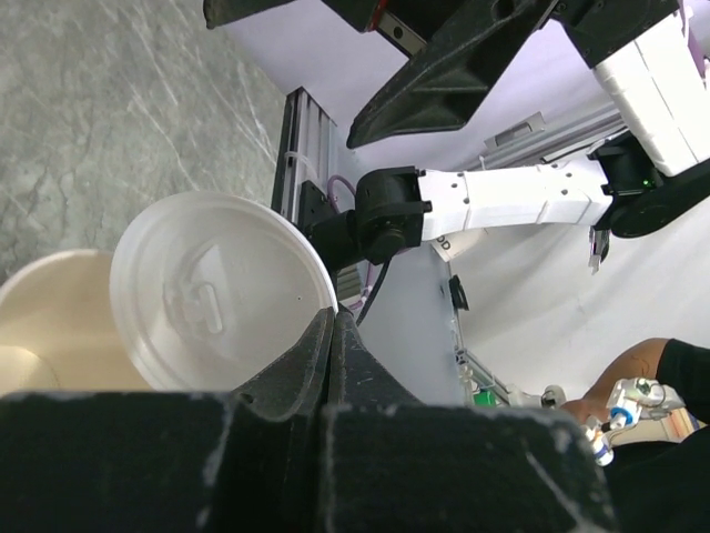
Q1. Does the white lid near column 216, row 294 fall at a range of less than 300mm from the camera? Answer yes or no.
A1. yes

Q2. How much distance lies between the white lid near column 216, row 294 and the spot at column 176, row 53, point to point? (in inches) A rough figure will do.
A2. about 15in

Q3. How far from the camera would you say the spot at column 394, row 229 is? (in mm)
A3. about 446mm

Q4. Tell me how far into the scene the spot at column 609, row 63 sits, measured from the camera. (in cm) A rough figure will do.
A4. about 30cm

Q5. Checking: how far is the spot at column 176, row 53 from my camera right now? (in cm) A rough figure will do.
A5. about 44cm

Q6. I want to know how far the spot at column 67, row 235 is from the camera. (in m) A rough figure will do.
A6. about 0.28m

